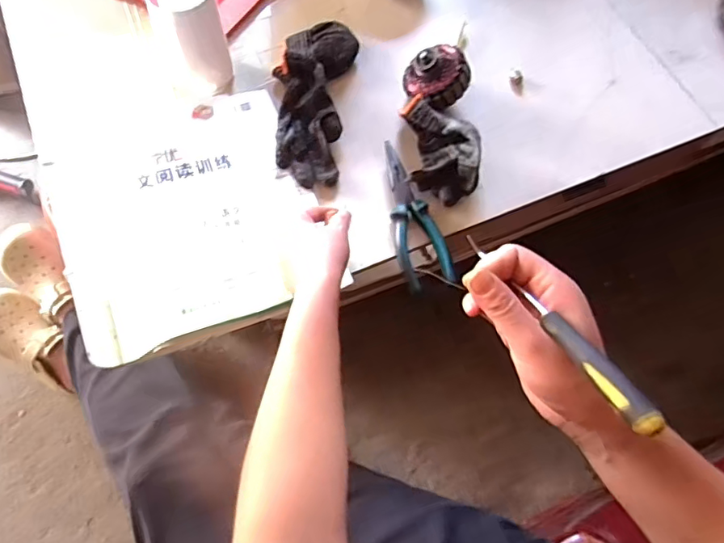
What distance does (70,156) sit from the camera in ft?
1.987

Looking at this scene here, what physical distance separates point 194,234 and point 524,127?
42.6 cm

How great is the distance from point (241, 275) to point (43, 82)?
39.9 centimetres

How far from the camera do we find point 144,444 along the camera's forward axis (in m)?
0.615

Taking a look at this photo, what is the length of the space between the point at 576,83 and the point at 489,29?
0.448 ft

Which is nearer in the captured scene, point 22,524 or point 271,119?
point 271,119

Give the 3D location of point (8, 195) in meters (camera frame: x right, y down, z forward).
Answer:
(-0.741, -0.159, 1.014)

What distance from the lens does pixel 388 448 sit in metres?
0.931

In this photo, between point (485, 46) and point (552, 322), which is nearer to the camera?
point (552, 322)

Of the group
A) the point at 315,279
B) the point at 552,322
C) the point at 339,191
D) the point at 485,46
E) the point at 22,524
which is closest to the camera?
the point at 552,322

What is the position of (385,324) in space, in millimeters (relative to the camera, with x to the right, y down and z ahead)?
(41, 96, 950)

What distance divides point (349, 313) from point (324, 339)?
52.7cm

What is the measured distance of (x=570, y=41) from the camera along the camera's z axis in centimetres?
68.5

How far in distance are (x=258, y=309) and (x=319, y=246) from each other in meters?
0.113

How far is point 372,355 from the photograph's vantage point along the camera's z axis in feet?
3.105

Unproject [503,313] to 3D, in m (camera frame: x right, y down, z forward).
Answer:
(0.090, 0.027, 0.344)

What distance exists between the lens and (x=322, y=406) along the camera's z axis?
0.377 metres

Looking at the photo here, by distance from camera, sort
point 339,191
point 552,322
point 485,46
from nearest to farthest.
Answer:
1. point 552,322
2. point 339,191
3. point 485,46

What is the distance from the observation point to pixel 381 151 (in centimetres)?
63.0

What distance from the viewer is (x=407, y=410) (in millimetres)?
945

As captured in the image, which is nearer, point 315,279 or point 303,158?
point 315,279

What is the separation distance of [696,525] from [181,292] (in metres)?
0.463

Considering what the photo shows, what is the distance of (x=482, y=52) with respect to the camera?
706 mm
